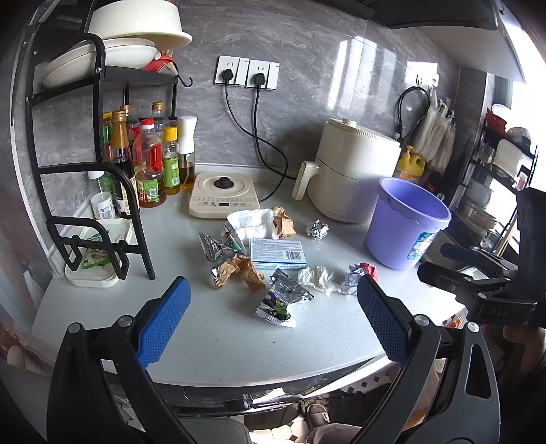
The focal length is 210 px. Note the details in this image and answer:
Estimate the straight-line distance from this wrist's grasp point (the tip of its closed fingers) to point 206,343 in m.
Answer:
0.20

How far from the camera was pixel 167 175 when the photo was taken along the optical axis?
50.5cm

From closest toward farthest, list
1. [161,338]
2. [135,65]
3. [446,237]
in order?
[161,338] → [135,65] → [446,237]

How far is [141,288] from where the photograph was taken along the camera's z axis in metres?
0.29

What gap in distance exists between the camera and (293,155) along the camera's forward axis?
676mm

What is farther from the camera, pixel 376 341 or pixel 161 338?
pixel 376 341

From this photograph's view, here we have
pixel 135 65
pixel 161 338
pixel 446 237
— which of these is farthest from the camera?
pixel 446 237

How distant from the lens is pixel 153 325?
0.222 feet

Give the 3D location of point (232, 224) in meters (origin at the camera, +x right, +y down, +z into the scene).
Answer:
(-0.077, 0.011, 0.405)

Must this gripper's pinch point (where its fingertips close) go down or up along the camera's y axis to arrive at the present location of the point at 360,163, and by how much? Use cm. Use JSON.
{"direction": "up", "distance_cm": 16.9}

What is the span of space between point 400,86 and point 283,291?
809 millimetres

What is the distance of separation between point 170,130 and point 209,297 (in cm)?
40.4

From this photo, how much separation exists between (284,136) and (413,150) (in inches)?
20.63

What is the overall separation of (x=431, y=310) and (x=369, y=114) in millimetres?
643

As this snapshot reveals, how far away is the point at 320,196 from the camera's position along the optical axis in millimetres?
565

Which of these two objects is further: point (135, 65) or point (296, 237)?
point (296, 237)

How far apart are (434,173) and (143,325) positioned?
1.09m

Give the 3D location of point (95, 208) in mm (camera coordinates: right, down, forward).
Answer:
(-403, -24, 350)

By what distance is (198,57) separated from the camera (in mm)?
436

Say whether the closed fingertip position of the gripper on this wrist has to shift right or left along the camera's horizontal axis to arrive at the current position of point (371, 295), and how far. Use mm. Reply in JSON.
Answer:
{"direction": "right", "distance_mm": 51}

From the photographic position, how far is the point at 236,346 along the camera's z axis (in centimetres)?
25.0

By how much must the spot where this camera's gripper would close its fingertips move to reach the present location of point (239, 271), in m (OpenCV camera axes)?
(-0.060, 0.060, 0.236)

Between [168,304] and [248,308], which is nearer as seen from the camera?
[168,304]

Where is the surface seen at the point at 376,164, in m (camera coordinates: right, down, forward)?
(0.259, -0.136, 0.467)

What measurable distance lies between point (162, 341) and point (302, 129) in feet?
2.19

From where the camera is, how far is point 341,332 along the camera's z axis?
0.29m

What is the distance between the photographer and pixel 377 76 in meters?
0.54
